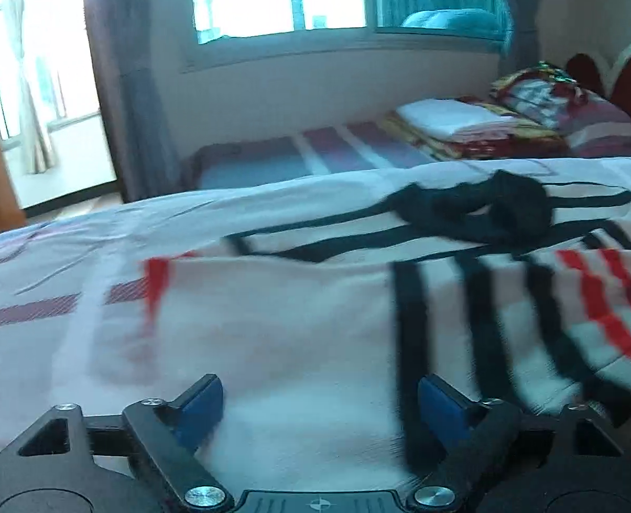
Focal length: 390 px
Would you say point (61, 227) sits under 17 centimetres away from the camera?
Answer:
No.
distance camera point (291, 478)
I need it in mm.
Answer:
Maybe 103 millimetres.
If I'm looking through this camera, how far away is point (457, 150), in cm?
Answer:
Its depth is about 112.1 centimetres.
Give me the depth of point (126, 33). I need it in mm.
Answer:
Depth: 1191 millimetres.
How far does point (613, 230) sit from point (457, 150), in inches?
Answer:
approx 38.8 inches
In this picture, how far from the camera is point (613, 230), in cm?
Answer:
Around 21.4 centimetres.
